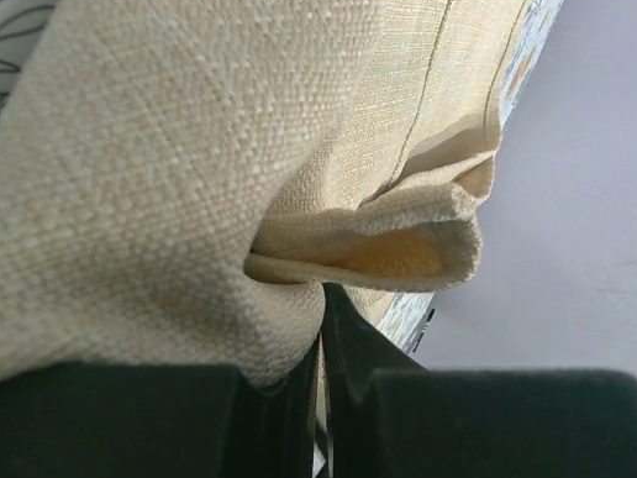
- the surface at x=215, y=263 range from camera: 6.9 centimeters
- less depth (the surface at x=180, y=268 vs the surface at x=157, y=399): the surface at x=157, y=399
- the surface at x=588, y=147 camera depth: 54.0 centimeters
